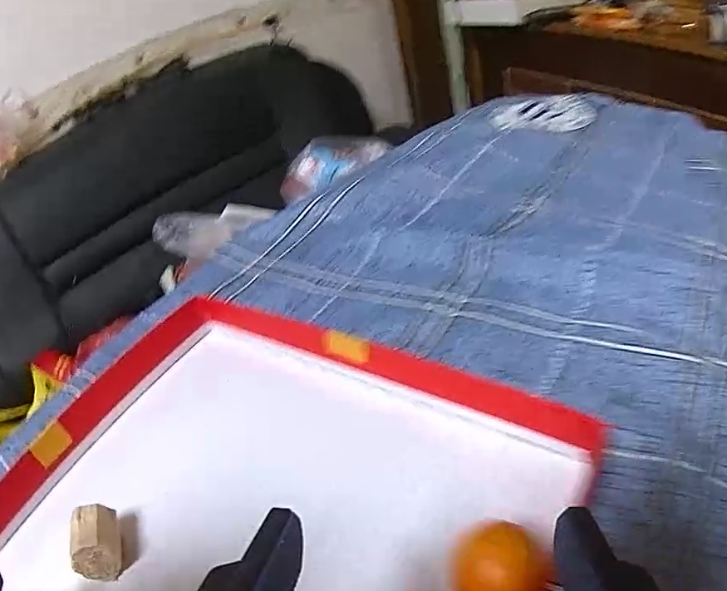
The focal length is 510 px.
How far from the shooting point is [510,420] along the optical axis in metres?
0.204

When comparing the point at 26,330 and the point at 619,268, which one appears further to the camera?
the point at 26,330

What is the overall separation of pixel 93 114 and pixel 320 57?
632 mm

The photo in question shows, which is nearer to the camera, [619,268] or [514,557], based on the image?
[514,557]

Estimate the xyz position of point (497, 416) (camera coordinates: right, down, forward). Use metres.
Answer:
(0.057, 0.051, 0.208)

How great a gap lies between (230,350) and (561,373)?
7.37 inches

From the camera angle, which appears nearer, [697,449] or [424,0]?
[697,449]

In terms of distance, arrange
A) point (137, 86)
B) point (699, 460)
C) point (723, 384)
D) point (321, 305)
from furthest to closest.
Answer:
point (137, 86) > point (321, 305) > point (723, 384) > point (699, 460)

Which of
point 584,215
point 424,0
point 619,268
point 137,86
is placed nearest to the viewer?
point 619,268

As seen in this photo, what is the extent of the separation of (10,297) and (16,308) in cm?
2.7

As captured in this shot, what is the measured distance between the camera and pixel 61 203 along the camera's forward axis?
35.76 inches

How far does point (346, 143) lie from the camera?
3.147 feet

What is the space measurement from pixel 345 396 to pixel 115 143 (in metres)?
0.971

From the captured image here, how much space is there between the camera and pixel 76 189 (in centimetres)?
92.5

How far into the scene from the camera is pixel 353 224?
1.297 feet

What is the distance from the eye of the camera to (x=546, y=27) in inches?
31.90

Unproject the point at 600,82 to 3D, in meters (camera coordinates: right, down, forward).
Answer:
(0.396, -0.395, 0.782)

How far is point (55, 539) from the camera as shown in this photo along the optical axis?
0.678 ft

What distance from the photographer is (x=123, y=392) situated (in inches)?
10.80

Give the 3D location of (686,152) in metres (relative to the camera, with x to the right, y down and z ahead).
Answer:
(0.307, -0.156, 0.418)

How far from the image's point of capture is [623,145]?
1.471ft

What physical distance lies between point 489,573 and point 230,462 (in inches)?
5.38

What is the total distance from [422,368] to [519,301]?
0.093 meters
